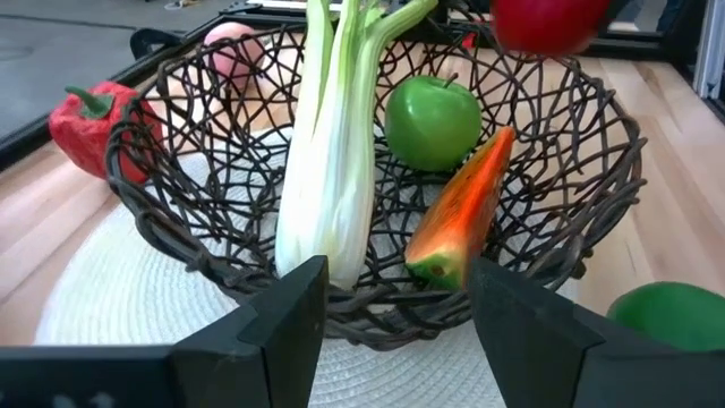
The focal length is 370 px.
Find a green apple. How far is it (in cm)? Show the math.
Location: (432, 109)
Opposite edges: (385, 123), (480, 123)
Apparent size = 480 − 385 = 95 px
True size ≈ 7.7 cm
Depth = focal length × true size ÷ apparent size = 370 × 7.7 ÷ 95 = 30.0 cm
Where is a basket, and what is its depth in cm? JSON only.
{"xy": [205, 204], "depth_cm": 26.2}
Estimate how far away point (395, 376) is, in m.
0.208
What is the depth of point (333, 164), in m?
0.211
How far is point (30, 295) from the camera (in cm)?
25.1
